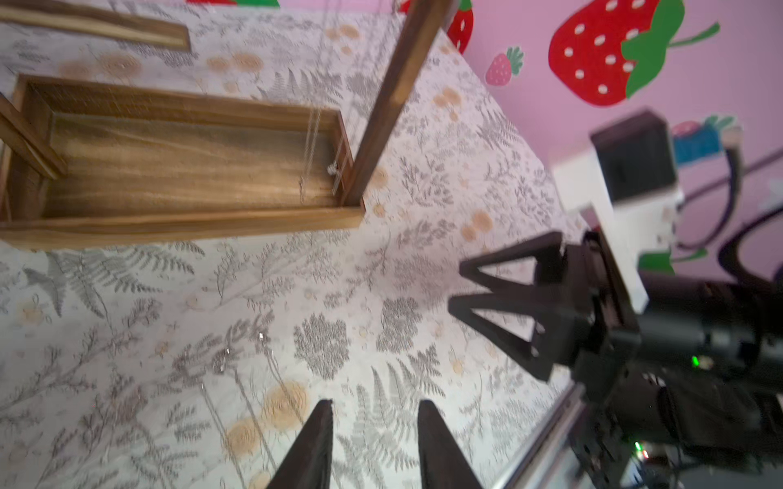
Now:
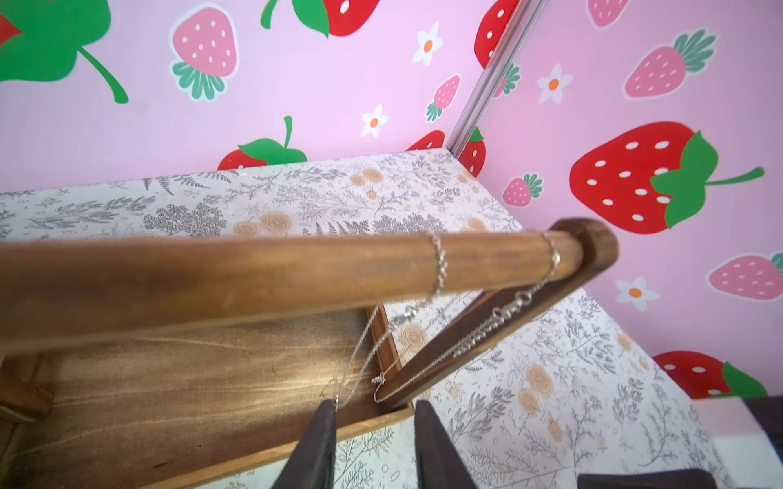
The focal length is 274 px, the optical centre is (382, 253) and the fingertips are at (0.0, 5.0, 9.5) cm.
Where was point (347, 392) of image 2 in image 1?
[313, 201]
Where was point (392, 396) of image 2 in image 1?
[346, 192]
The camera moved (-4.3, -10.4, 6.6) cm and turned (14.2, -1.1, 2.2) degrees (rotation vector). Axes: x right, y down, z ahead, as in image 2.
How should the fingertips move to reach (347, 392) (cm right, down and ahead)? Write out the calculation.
In image 1: (313, 201)
Lens distortion: small, but non-square pixels can throw off triangulation
Depth by eye ~ 27.8 cm
Right of the camera ~ -3.5 cm
Down from the camera ~ 13.2 cm
From the fingertips = (right, down, depth) - fingertips = (-3.5, 13.2, 27.8) - (0.0, 5.0, 9.5) = (-3.5, 8.2, 18.3) cm
Between the fingers? no
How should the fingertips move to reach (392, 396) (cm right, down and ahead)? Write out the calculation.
In image 1: (346, 192)
Lens distortion: small, but non-square pixels can throw off triangulation
Depth by eye ~ 25.4 cm
Right of the camera ~ 1.0 cm
Down from the camera ~ 12.4 cm
From the fingertips = (right, down, depth) - fingertips = (1.0, 12.4, 25.4) - (0.0, 5.0, 9.5) = (1.0, 7.4, 15.9) cm
Between the fingers? no
